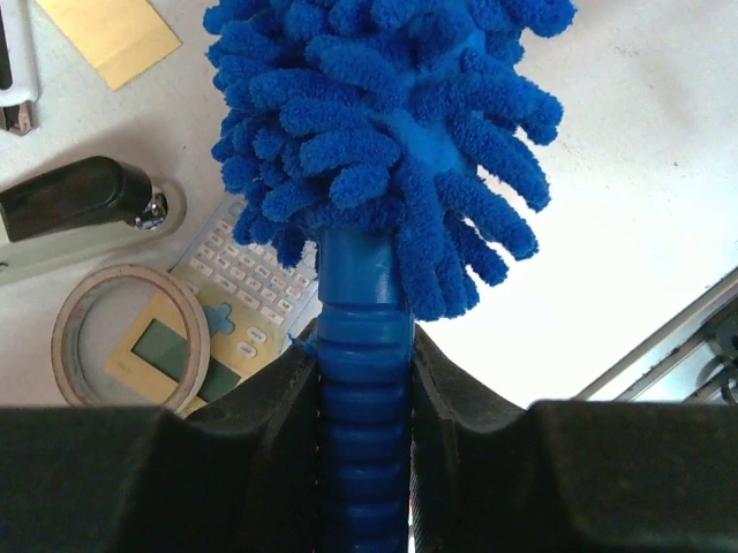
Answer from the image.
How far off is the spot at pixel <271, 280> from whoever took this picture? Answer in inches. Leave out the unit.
10.1
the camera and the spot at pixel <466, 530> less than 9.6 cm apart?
Yep
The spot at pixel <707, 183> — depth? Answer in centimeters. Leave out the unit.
29.9
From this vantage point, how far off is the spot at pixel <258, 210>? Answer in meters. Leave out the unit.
0.115
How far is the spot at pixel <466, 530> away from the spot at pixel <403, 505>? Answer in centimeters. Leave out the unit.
5.3
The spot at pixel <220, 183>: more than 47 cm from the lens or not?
Nope
